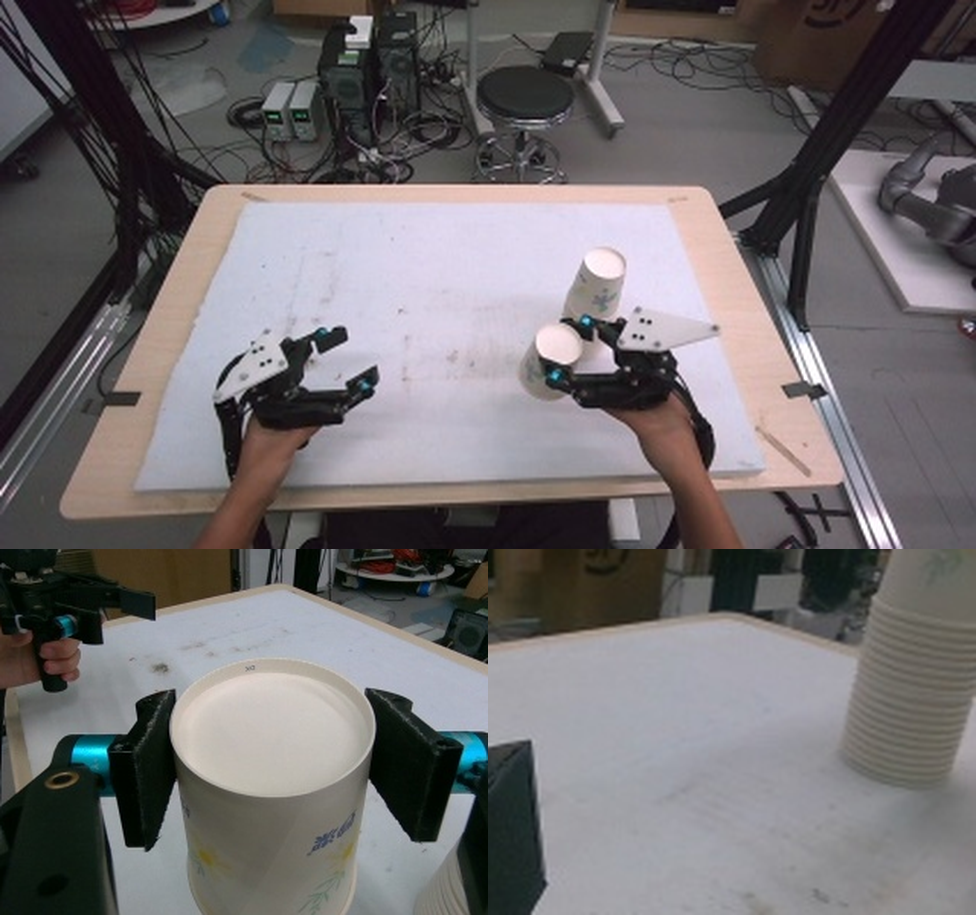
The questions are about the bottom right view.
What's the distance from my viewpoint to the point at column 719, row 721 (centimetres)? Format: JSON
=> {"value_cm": 43.2}
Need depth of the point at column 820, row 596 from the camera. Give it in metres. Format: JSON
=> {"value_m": 3.911}
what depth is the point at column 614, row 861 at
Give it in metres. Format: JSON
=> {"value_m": 0.267}
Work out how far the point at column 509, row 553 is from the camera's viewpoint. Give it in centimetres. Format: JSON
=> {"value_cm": 273.8}
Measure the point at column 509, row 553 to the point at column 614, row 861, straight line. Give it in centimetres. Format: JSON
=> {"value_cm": 275.6}
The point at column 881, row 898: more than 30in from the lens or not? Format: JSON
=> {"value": false}
